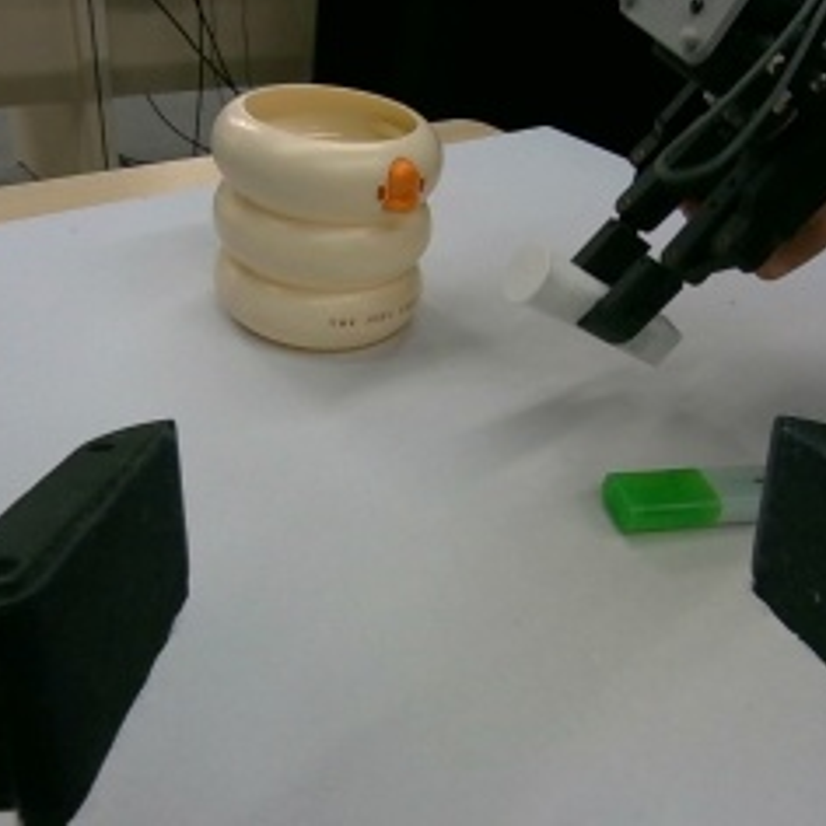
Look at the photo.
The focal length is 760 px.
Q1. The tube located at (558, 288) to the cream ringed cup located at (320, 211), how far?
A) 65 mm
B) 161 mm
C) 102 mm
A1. C

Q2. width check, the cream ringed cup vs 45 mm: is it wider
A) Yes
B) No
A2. A

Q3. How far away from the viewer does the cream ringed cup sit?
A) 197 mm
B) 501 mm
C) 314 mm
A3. C

